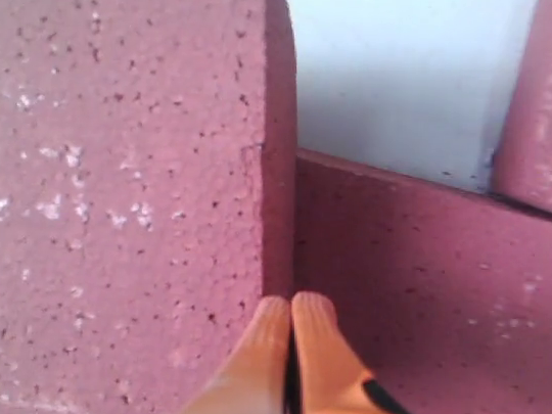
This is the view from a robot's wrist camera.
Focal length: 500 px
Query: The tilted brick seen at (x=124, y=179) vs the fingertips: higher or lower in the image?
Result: higher
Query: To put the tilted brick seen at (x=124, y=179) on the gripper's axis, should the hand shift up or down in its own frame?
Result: up
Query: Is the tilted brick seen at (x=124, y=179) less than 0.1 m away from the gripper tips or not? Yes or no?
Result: yes
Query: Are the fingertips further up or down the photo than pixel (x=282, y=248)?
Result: down
